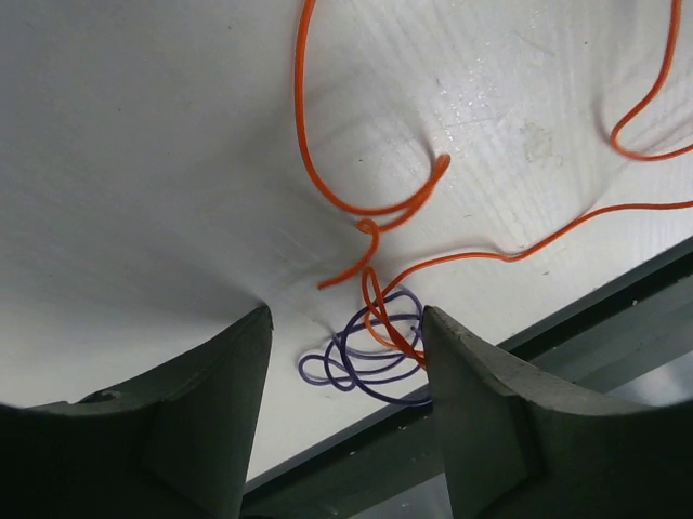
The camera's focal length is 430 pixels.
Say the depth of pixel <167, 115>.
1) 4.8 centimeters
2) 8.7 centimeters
2
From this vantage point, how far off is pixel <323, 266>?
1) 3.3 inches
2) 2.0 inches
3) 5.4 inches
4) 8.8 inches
3
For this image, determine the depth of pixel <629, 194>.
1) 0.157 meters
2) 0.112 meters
1
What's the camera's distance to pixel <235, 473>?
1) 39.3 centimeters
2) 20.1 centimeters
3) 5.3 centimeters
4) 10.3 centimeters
4
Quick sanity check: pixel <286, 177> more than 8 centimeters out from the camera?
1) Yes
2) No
1
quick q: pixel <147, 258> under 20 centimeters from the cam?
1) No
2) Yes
2
